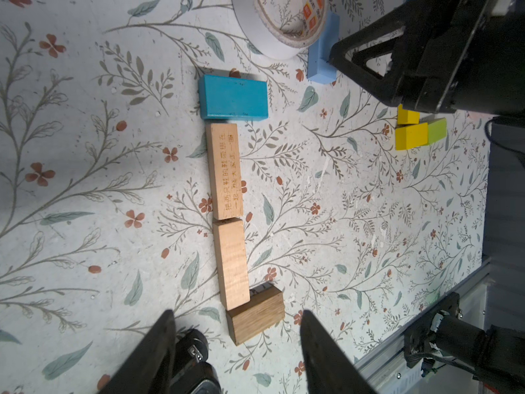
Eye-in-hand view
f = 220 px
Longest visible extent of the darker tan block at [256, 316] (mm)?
Roughly 61 mm.

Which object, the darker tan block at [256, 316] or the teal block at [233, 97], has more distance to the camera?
My answer is the darker tan block.

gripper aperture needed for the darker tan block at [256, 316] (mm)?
It measures about 33 mm.

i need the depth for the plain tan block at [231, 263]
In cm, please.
20 cm or so.

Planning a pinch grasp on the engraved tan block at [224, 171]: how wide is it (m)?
0.03 m, roughly.

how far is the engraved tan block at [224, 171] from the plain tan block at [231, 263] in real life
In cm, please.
Close to 8 cm.

